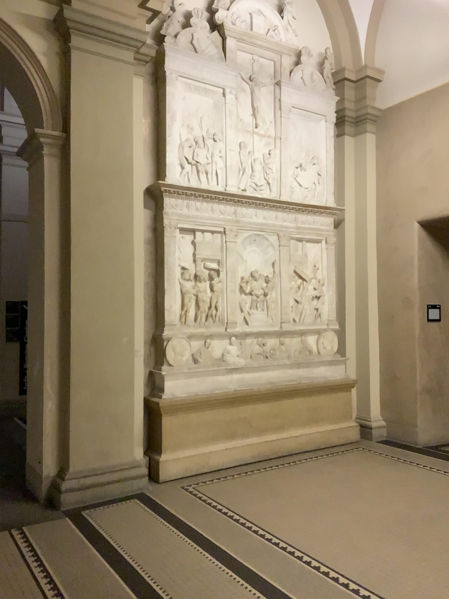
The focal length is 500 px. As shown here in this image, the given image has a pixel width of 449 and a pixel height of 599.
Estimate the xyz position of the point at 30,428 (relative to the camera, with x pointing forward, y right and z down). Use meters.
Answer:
(4.36, -1.68, 1.18)

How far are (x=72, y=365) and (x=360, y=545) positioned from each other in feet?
8.73

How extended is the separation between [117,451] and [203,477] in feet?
2.88

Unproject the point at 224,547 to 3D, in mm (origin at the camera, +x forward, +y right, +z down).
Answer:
(3375, 6, 1717)

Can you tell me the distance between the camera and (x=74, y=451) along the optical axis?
429 cm

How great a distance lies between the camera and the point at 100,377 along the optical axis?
14.6 ft

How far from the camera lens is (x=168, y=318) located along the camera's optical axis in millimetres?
4961

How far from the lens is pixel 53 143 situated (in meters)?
4.41

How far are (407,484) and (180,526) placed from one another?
2.15 metres

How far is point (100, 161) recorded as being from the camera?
451 centimetres

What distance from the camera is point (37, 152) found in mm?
4438

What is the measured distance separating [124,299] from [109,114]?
1698mm

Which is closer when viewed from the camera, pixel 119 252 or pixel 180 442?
pixel 119 252

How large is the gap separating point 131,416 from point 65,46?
11.0ft

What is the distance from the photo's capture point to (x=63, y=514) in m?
3.96

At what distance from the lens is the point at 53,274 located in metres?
4.43

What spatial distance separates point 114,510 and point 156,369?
1362mm

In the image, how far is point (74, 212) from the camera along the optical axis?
440cm

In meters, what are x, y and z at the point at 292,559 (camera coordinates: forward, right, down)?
(3.22, 0.44, 1.72)
